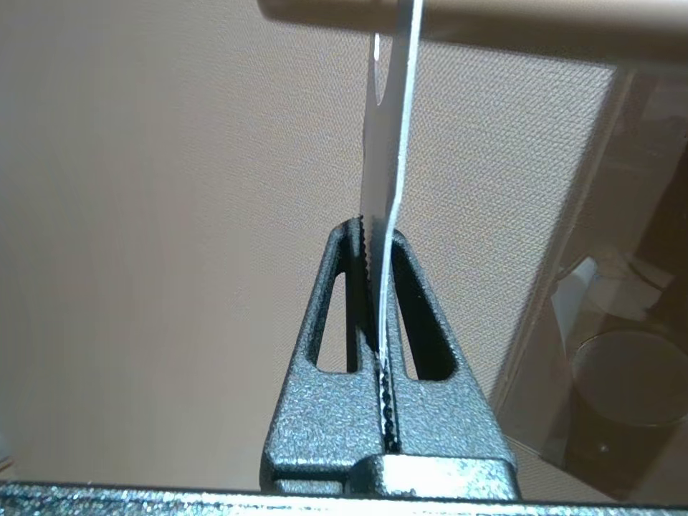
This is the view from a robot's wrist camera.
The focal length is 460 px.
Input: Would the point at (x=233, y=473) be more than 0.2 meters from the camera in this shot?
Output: yes
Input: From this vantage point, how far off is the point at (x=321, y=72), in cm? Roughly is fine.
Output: 19 centimeters
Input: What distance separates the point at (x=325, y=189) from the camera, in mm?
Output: 211 millimeters
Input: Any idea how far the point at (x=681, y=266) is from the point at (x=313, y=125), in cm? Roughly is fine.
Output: 14 centimeters
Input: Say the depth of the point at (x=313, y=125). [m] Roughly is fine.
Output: 0.20 meters
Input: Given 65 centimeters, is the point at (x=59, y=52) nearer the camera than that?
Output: yes
